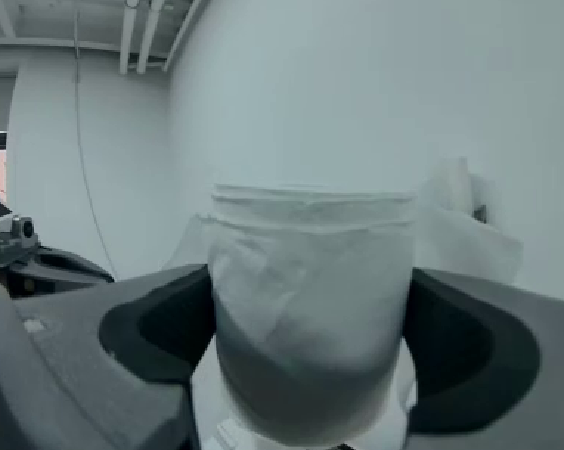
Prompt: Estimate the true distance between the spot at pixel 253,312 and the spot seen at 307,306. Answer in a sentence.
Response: The 3D distance between the spot at pixel 253,312 and the spot seen at 307,306 comes to 18mm.

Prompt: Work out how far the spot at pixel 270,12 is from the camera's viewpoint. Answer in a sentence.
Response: From the lens, the spot at pixel 270,12 is about 589mm away.

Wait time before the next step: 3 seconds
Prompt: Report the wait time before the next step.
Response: 3 seconds

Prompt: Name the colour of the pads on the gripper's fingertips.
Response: The fingertip pads are black.

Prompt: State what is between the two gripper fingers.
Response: A white, wrinkled, rounded object

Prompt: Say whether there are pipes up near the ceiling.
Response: Yes, there are pipes near the ceiling.

